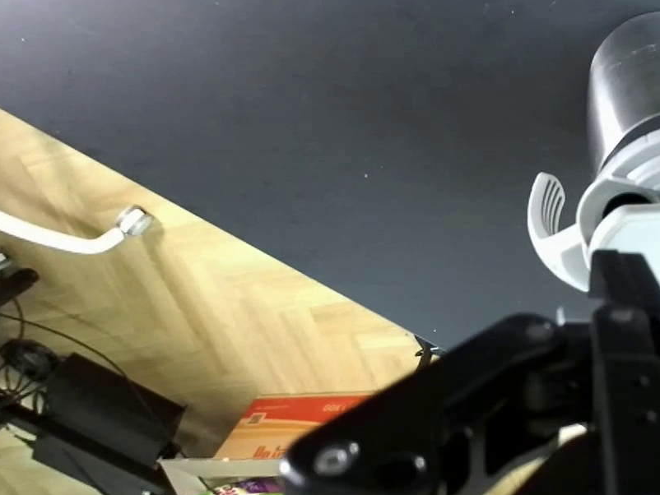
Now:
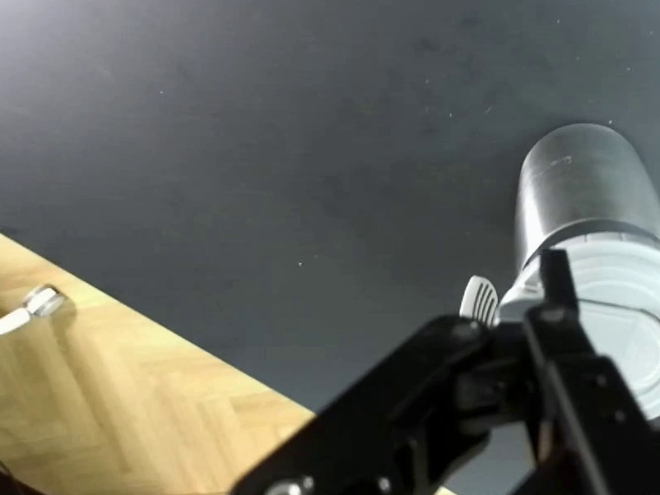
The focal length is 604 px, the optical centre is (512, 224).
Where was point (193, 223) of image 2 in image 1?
[261, 138]
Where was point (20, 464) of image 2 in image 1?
[132, 366]
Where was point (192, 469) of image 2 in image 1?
[281, 371]
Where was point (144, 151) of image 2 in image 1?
[206, 66]
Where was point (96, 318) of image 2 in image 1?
[182, 236]
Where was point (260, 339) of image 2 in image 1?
[333, 250]
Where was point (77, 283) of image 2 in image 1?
[162, 203]
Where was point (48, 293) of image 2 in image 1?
[137, 213]
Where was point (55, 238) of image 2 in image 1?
[134, 157]
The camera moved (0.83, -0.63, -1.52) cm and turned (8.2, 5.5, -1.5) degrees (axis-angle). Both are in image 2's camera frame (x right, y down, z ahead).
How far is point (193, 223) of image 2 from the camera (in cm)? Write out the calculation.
Same point in image 1: (261, 138)
Lens distortion: small
With the camera's turn undone = (261, 138) rotated by (-8.2, -5.5, 1.5) degrees = (195, 216)
Shift in y = 216 - 223 = -7 px, too small to triangulate
Depth ≈ 50.7 cm
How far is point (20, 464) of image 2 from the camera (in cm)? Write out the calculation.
Same point in image 1: (132, 366)
Lens distortion: small
With the camera's turn undone = (132, 366) rotated by (-8.2, -5.5, 1.5) degrees = (19, 463)
Shift in x = 19 - 20 = -1 px, too small to triangulate
Depth ≈ 159.0 cm
